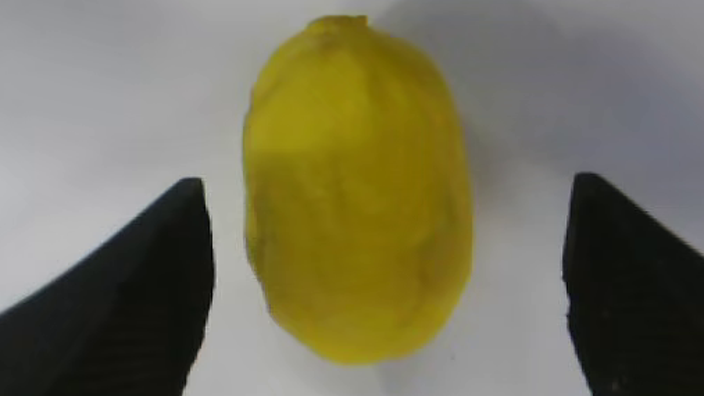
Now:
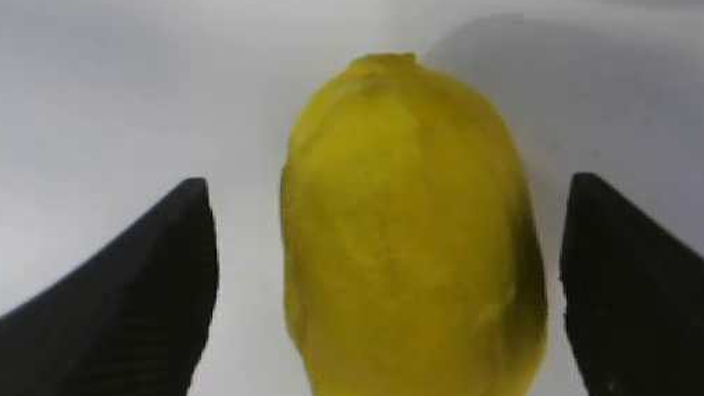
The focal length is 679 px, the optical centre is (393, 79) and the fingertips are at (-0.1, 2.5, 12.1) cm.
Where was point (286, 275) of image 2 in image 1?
[247, 206]
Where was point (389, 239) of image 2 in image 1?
[339, 174]
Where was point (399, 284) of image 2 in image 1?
[347, 212]
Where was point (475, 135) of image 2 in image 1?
[420, 88]
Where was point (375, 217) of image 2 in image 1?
[329, 157]
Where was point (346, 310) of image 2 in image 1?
[301, 235]
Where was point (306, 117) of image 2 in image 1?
[267, 70]
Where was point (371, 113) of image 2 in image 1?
[327, 67]
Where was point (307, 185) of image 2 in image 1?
[267, 130]
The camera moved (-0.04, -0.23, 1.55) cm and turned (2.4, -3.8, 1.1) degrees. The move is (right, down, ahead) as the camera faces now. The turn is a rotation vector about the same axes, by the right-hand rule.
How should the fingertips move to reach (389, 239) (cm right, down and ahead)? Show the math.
In image 1: (339, 174)
Lens distortion: small
With the camera's turn undone = (339, 174) rotated by (-2.4, 3.8, -1.1) degrees = (386, 203)
Disparity in y = 203 - 239 = -36 px
Pixels from centre = 203 - 79 = 124 px
Depth = (focal length · move down - pixels from centre · move ahead) / disparity = (679 · (-0.23) - 124 · 1.55) / (-36) = (-156.17 - 192.2) / (-36) = -348.37 / (-36) = 9.7 cm
Right of the camera = (x - centre x) · depth / focal length = (389 - 393) · 9.7 / 679 = -0.1 cm
Down from the camera = (y - centre y) · depth / focal length = (239 - 79) · 9.7 / 679 = 2.3 cm
From the fingertips = (right, down, depth) - fingertips = (-0.1, 2.3, 9.7) - (-0.1, 2.5, 12.1) = (0.0, -0.2, -2.4) cm
Between the fingers? maybe
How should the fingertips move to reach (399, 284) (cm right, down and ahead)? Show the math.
In image 1: (347, 212)
Lens distortion: small
With the camera's turn undone = (347, 212) rotated by (-2.4, 3.8, -1.1) degrees = (395, 242)
Disparity in y = 242 - 284 = -42 px
Pixels from centre = 242 - 79 = 163 px
Depth = (focal length · move down - pixels from centre · move ahead) / disparity = (679 · (-0.23) - 163 · 1.55) / (-42) = (-156.17 - 252.65) / (-42) = -408.82 / (-42) = 9.7 cm
Right of the camera = (x - centre x) · depth / focal length = (399 - 393) · 9.7 / 679 = 0.1 cm
Down from the camera = (y - centre y) · depth / focal length = (284 - 79) · 9.7 / 679 = 2.9 cm
From the fingertips = (right, down, depth) - fingertips = (0.1, 2.9, 9.7) - (-0.1, 2.5, 12.1) = (0.2, 0.4, -2.4) cm
Between the fingers? yes
